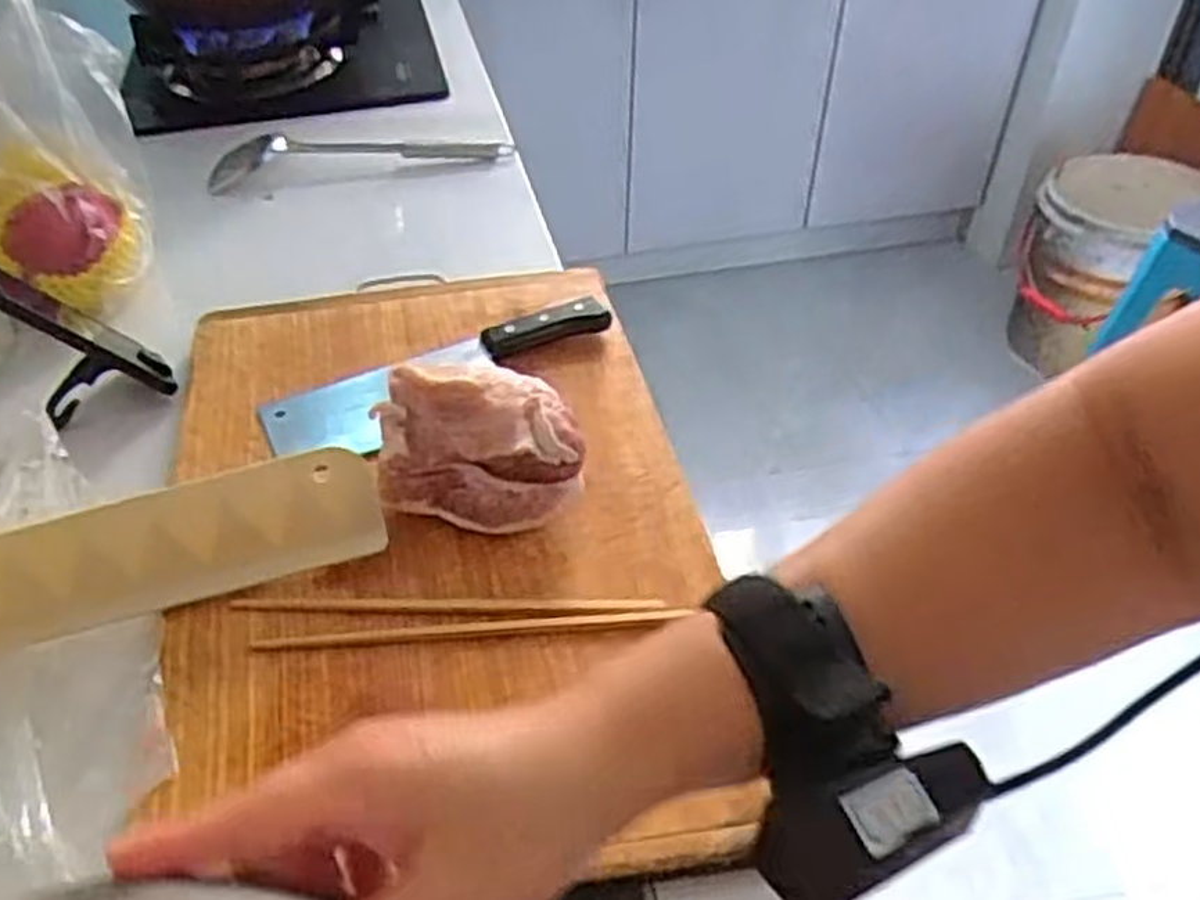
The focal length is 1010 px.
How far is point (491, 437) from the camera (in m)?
0.603
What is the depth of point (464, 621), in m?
0.589
